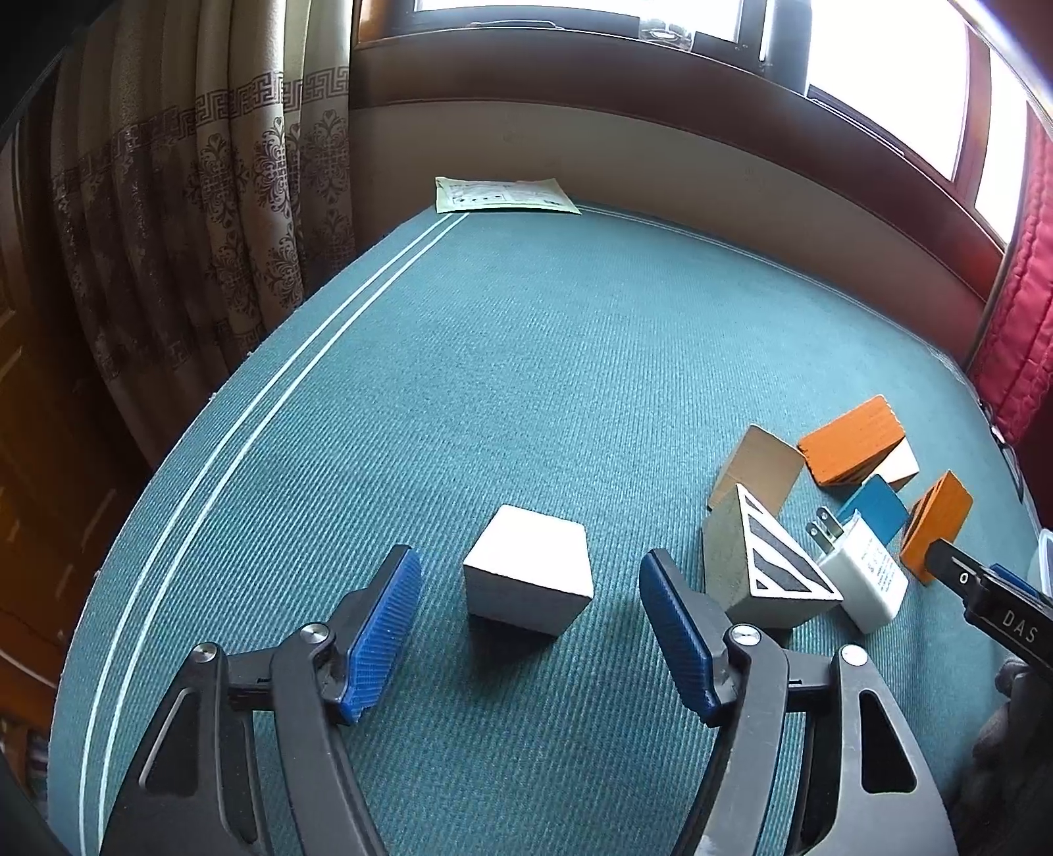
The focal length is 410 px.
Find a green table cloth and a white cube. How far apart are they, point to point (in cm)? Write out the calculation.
Green table cloth: pixel (527, 369), depth ≈ 19.4 cm
White cube: pixel (527, 580), depth ≈ 9.4 cm
Offset across the image ≈ 6.9 cm
Depth offset = 19.4 - 9.4 = 10.0 cm
Straight-line distance = √(offset across the image² + depth offset²) = √(6.9² + 10.0²) = 12.1 cm
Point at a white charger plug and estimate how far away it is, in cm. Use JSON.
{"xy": [863, 580], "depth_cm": 11.0}
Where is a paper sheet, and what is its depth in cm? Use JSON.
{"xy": [504, 196], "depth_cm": 36.5}
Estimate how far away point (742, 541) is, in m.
0.11
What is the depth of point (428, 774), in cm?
8.2
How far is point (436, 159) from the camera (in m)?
0.44
